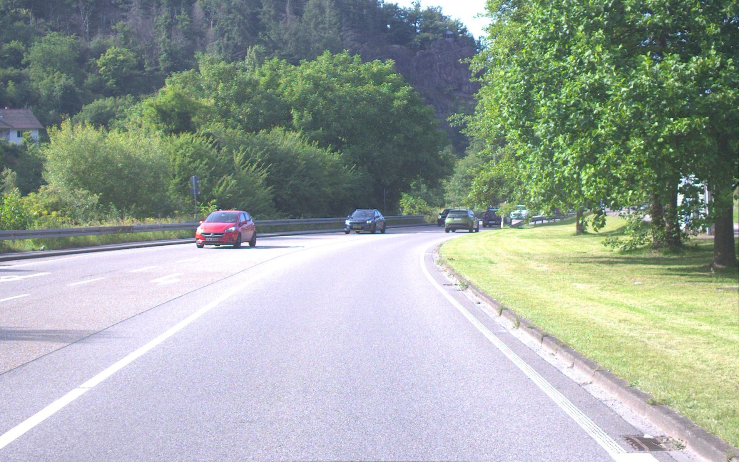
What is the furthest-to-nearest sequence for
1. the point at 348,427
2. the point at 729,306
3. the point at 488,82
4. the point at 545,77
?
1. the point at 488,82
2. the point at 545,77
3. the point at 729,306
4. the point at 348,427

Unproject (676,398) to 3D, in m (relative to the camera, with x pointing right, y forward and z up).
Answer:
(2.31, 9.86, -1.28)

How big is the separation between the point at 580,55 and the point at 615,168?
4.73 meters

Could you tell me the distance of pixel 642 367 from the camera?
463 inches

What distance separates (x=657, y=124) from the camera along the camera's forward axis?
24.8 metres

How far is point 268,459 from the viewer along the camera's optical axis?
8.16 m

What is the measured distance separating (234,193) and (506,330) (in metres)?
59.5

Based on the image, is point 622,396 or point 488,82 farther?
point 488,82

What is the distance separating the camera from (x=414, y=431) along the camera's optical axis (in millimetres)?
9230

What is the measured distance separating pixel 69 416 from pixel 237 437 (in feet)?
5.38

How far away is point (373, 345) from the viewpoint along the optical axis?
15.1m

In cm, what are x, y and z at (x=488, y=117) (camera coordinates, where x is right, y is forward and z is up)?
(360, 3916, 322)

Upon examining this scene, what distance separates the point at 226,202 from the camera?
7402 centimetres

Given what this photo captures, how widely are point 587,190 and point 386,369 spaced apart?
46.7 feet

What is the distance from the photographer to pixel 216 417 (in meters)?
9.81

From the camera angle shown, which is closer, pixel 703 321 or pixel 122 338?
pixel 122 338

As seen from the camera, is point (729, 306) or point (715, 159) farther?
point (715, 159)

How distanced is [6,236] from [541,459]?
3599 centimetres

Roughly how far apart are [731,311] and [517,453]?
1146cm

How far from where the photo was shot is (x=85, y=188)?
65.9m

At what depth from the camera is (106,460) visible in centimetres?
809

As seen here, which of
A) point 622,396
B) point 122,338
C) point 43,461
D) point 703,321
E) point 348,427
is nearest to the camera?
point 43,461

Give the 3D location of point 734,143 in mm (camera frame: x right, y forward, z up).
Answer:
(8281, 29734, 1857)
